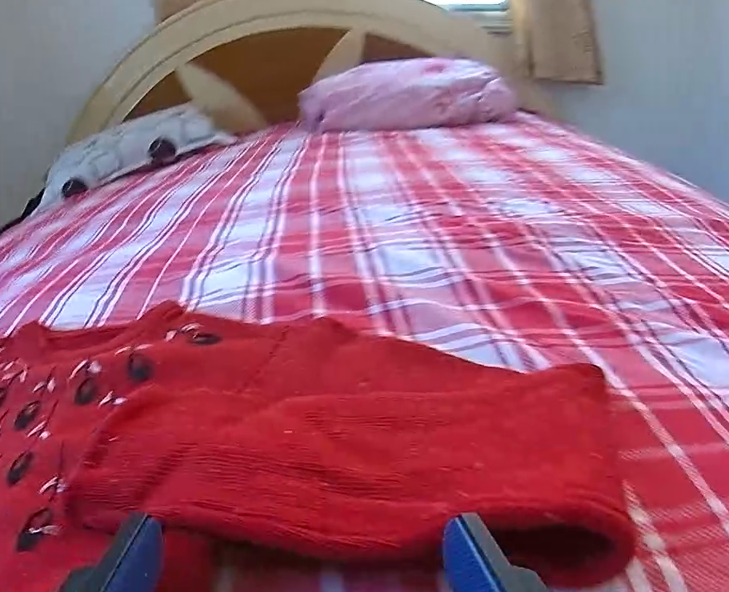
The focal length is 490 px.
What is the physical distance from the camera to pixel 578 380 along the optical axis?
8.34 inches

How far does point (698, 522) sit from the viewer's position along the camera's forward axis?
14.9 cm

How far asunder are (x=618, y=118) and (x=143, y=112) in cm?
176.3

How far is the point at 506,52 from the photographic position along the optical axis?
1.517m

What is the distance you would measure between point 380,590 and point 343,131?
46.14 inches

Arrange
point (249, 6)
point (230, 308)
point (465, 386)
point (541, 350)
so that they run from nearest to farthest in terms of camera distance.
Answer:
point (465, 386), point (541, 350), point (230, 308), point (249, 6)

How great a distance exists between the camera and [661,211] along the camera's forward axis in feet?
1.716

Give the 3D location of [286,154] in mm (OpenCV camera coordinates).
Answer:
(-160, -313, 1037)

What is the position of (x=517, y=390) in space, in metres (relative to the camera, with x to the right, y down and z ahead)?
(0.071, 0.041, 0.215)

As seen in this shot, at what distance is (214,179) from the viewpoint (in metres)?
0.919

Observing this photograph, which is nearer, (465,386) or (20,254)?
(465,386)

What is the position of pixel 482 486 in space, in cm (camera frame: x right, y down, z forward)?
(4.2, 6.3, 15.6)

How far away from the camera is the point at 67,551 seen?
15.6 centimetres

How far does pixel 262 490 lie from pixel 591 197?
0.568m

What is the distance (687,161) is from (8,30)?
2791 mm

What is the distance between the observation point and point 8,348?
0.356 m

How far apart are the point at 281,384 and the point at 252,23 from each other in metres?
1.621

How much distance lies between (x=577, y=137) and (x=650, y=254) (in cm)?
74.8

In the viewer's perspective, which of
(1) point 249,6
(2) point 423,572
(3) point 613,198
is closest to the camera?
(2) point 423,572

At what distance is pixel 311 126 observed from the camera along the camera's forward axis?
130.8 centimetres

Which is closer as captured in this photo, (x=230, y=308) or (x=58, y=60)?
(x=230, y=308)

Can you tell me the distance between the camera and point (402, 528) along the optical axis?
0.144m
